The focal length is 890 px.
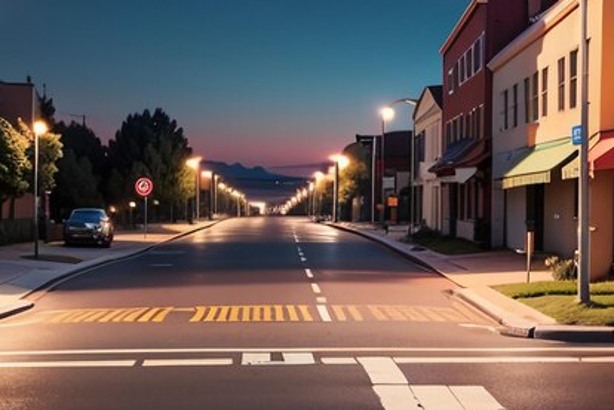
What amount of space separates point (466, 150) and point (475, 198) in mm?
2121

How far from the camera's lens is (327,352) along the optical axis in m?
11.9

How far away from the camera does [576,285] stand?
19263 millimetres

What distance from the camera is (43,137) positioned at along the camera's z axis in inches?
1562

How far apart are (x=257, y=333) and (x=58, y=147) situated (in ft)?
96.1

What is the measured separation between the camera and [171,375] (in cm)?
1026

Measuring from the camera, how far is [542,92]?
2874cm

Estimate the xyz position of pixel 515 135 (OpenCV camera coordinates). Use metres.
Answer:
(7.63, -2.53, 32.54)

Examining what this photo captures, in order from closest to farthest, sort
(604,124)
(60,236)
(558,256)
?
(604,124) → (558,256) → (60,236)

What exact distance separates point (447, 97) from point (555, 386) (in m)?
40.0

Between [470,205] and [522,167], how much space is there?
12451mm

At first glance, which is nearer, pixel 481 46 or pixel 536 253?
pixel 536 253

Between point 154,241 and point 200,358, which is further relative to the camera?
point 154,241

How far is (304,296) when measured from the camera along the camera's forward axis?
64.7ft

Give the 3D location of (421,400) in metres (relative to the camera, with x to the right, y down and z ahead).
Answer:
(1.14, 1.93, 8.90)

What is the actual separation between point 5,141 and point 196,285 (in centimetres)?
1771

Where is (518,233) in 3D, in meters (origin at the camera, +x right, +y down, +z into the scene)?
(7.66, 1.04, 32.36)

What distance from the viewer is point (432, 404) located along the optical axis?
8.71 m

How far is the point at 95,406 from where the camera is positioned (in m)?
8.66

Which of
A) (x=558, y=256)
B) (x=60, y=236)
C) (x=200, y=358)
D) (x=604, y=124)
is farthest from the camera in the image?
(x=60, y=236)

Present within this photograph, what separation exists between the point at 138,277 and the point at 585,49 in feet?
48.1

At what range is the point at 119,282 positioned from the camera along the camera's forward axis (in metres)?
23.7

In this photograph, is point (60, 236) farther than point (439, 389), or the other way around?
point (60, 236)
